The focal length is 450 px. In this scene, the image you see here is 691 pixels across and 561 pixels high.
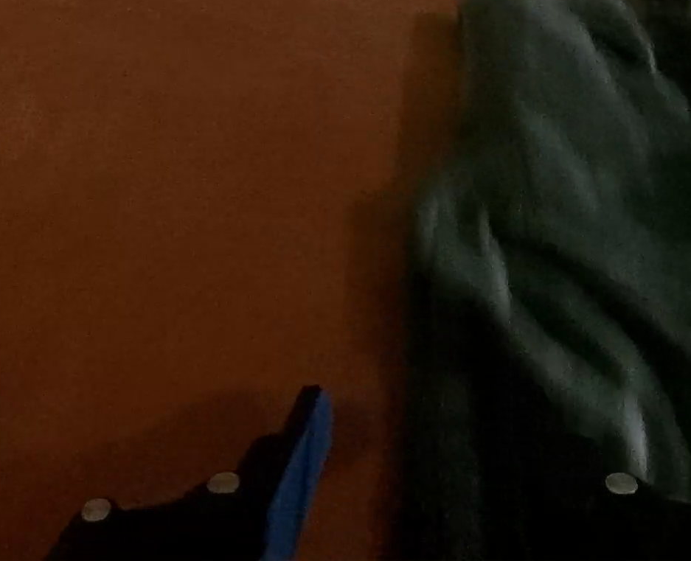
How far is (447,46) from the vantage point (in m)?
0.25

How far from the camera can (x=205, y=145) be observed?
0.633 feet

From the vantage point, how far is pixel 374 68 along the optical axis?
0.23 m

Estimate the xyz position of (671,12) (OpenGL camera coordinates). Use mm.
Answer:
(308, 270, -302)

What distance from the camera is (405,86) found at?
22.8 centimetres

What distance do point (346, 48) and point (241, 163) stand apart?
0.331 ft

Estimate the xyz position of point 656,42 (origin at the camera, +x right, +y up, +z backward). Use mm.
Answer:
(291, 236, -317)

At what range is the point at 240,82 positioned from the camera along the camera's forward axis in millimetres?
212

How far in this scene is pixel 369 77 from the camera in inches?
8.90

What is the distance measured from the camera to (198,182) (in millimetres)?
185

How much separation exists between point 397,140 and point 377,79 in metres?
0.04

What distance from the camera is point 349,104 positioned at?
0.705ft
